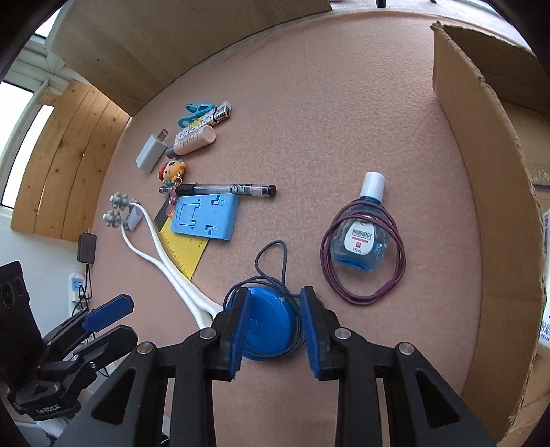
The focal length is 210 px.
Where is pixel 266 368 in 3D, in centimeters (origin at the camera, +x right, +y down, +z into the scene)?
(-0.7, 8.9, 12.7)

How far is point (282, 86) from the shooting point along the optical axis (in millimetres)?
167

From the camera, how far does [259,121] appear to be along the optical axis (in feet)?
0.56

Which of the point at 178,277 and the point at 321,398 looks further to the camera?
the point at 178,277

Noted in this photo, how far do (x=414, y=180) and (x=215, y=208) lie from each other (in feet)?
0.47

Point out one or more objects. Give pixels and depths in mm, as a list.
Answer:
- blue disc (264, 329): 123 mm

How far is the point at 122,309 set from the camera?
142 mm

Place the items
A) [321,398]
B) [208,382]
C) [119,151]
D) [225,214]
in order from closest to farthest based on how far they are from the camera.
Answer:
[208,382]
[321,398]
[225,214]
[119,151]

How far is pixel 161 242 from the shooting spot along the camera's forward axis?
20.4 cm

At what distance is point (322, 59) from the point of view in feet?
0.50

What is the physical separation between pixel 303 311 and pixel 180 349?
6.4 cm

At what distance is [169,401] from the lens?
0.14 meters

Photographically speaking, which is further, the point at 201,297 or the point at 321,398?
the point at 201,297

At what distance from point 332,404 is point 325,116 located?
20.3cm

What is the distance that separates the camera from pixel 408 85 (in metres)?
0.11

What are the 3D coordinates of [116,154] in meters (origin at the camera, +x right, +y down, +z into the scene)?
(-0.401, -0.211, 0.391)

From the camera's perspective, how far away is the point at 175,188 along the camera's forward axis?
18.8 cm

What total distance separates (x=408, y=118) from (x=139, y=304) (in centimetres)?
32.5
